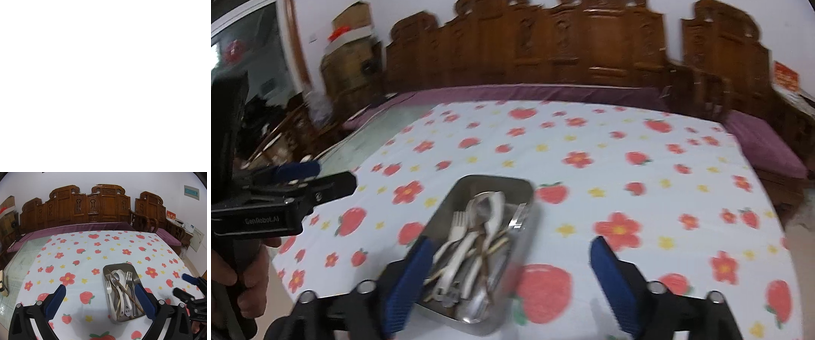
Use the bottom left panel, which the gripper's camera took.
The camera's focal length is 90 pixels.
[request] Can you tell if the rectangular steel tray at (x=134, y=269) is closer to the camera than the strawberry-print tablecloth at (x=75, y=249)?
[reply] Yes
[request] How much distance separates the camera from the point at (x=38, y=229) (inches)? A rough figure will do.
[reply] 46 inches
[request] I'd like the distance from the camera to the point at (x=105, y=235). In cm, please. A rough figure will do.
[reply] 64 centimetres
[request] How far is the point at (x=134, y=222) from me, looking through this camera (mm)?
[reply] 1074 millimetres
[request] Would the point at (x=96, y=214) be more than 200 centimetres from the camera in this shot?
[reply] No
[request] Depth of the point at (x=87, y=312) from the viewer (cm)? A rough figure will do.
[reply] 23 centimetres
